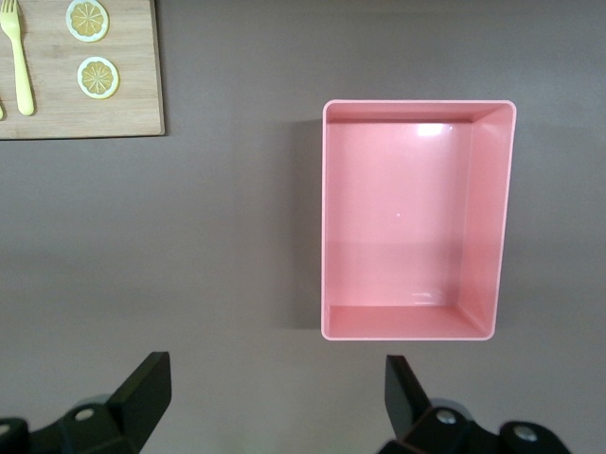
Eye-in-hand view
how far is the spot at pixel [112, 131] from the spot at pixel [62, 393] in real life
Answer: 47.1 centimeters
Tell me: the spot at pixel [62, 393] or the spot at pixel [112, 131], which is nearer the camera?
Answer: the spot at pixel [112, 131]
Hey, which is nearer the camera, the spot at pixel [396, 34] or the spot at pixel [187, 411]?
Answer: the spot at pixel [396, 34]
I'd like the distance from the camera to the spot at pixel [213, 306].
Answer: 61.0 centimeters
distance the spot at pixel [396, 34] and the spot at pixel [529, 214]
Answer: 34.5 centimeters
Depth of the spot at pixel [236, 126] from the viewer?
Answer: 55.7 centimeters
If you measured straight from the spot at pixel [236, 126] to the spot at pixel [213, 306] with a ruler, what would you get?
Answer: 29.6 centimeters
depth of the spot at pixel [529, 214]
Answer: 57.4 centimeters
